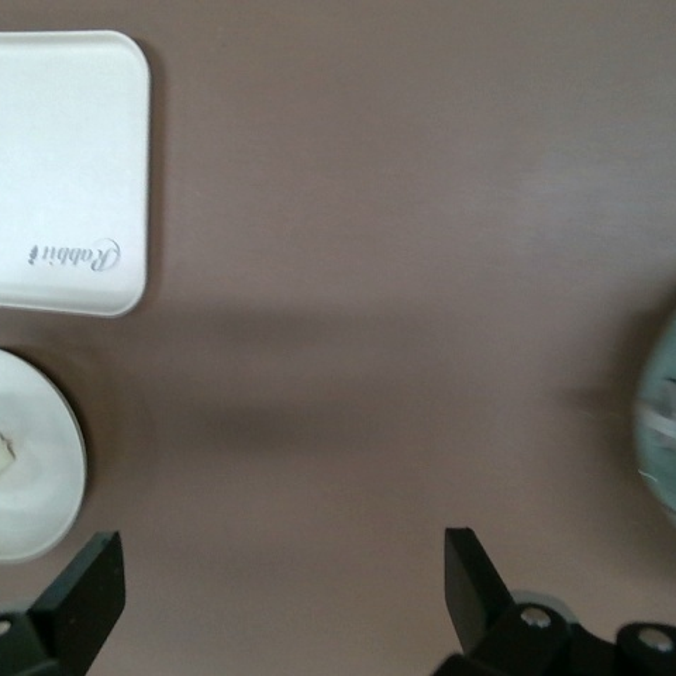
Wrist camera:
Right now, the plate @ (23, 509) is 44.2 cm from the gripper tips.
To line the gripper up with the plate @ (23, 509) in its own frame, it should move 26.2 cm left and 13.6 cm down.
